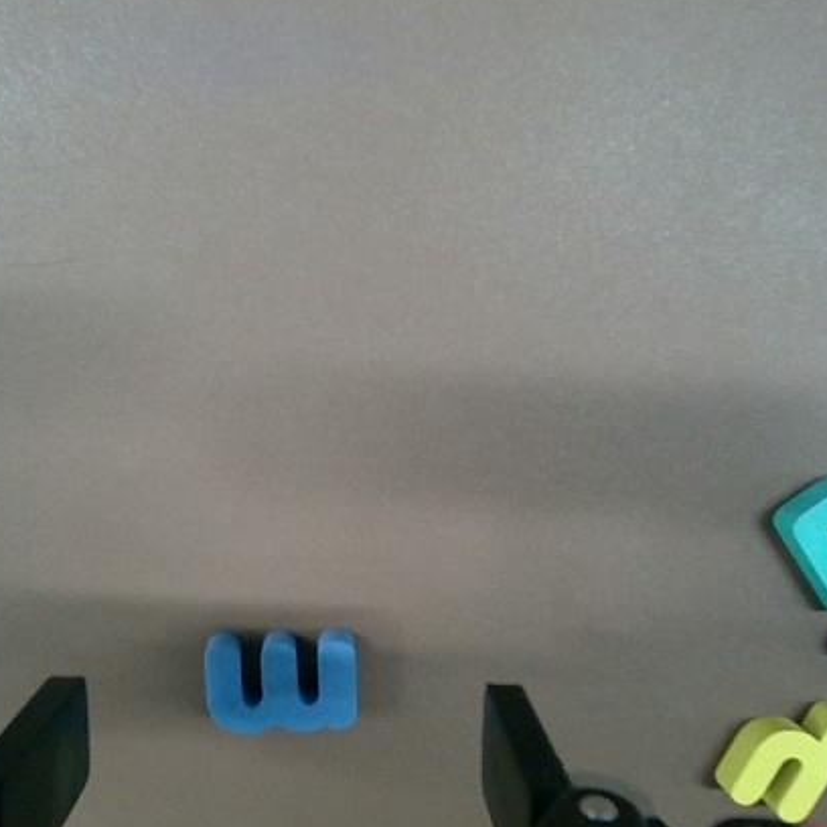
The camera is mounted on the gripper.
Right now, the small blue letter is twenty-six millimetres from the gripper tips.
